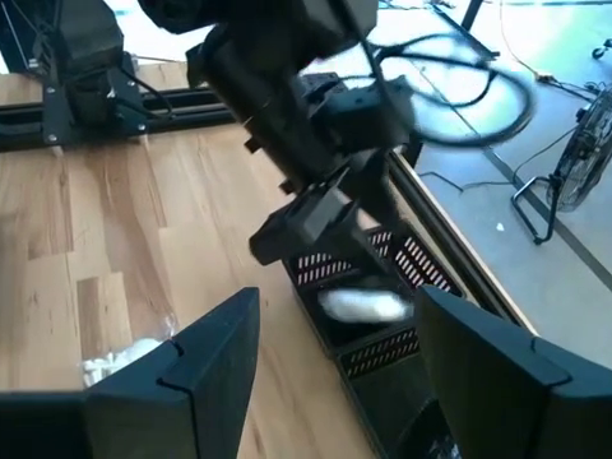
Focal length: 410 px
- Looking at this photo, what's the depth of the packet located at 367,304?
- 38.5 centimetres
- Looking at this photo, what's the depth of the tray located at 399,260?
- 47.5 centimetres
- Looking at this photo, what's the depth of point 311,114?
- 28.4 centimetres
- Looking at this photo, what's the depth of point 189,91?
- 62.1 centimetres
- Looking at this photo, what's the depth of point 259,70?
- 26.2 centimetres
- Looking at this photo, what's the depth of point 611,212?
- 192.8 centimetres
